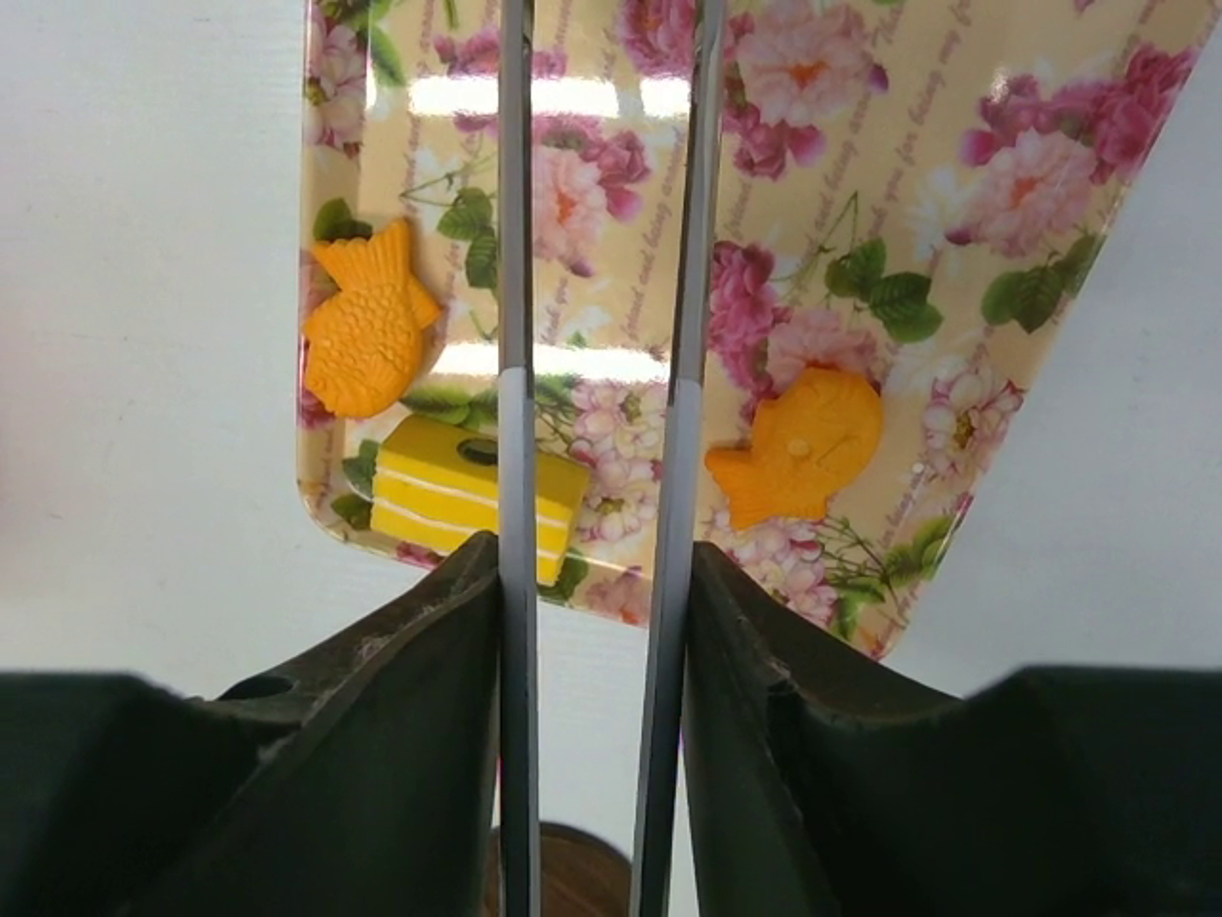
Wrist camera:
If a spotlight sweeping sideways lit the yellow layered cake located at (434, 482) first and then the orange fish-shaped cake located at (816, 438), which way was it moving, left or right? right
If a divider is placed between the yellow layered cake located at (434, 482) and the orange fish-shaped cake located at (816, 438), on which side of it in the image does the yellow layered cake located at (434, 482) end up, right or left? left
